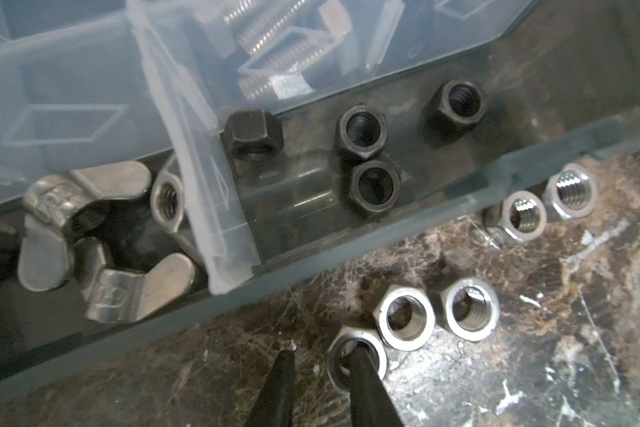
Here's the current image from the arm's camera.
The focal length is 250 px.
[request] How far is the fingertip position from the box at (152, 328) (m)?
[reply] Around 0.059 m to the box at (152, 328).
